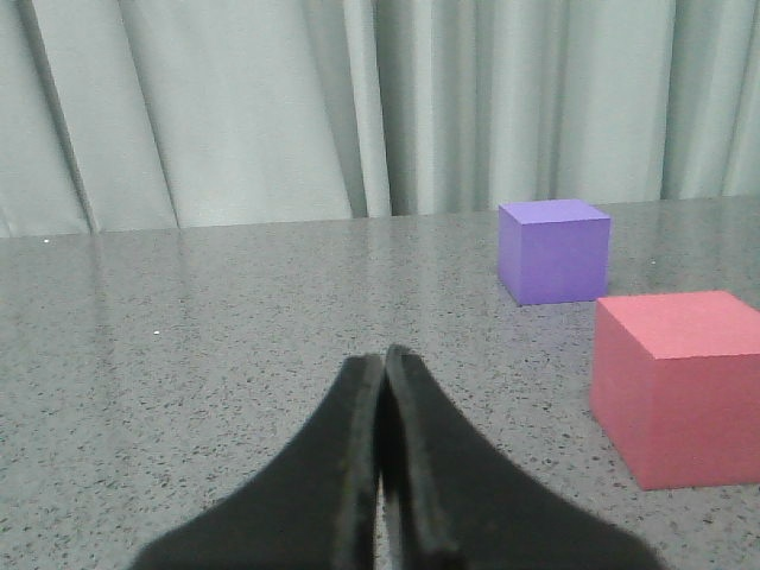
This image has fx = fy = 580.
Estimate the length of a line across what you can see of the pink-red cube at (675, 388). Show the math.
True size ≈ 8.2 cm
Endpoints: (675, 293), (675, 487)
Size in pixels = 487 - 293 = 194 px
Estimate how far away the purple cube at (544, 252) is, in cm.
42.2
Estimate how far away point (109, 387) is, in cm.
33.2
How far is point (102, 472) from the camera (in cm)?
26.2
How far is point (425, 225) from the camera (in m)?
0.618
